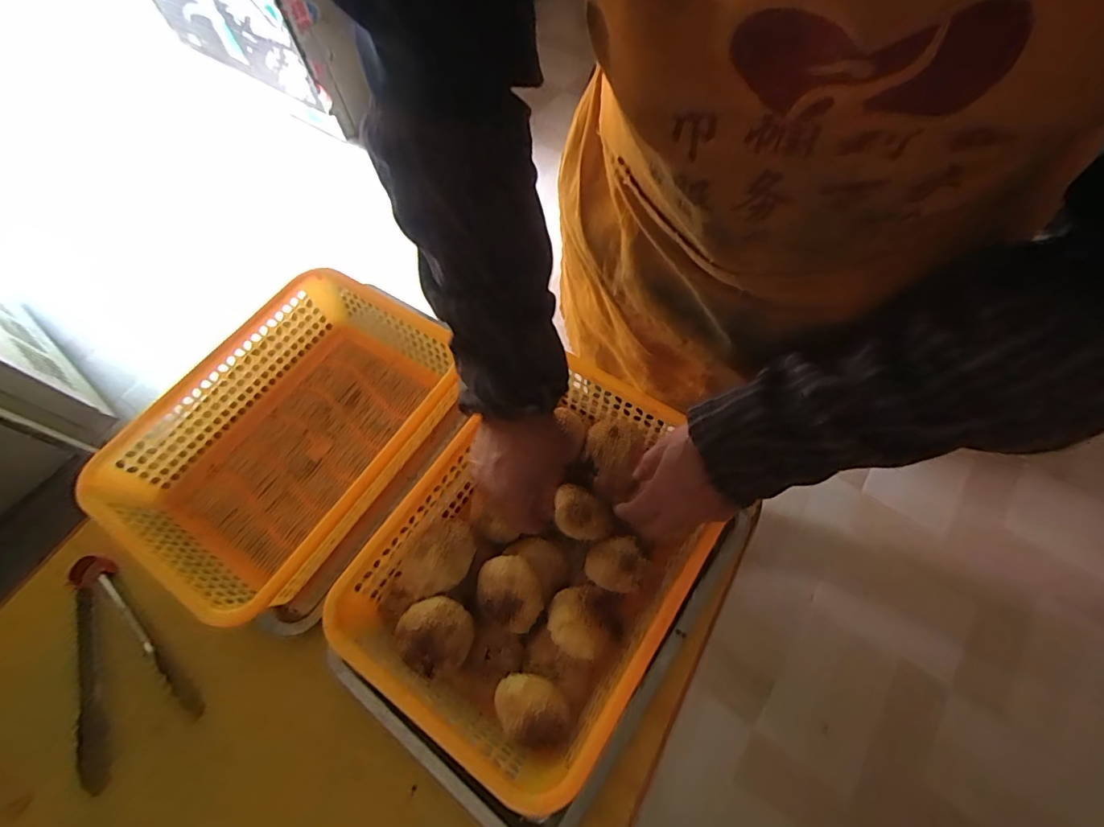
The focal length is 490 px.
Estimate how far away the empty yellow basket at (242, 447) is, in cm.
55.6
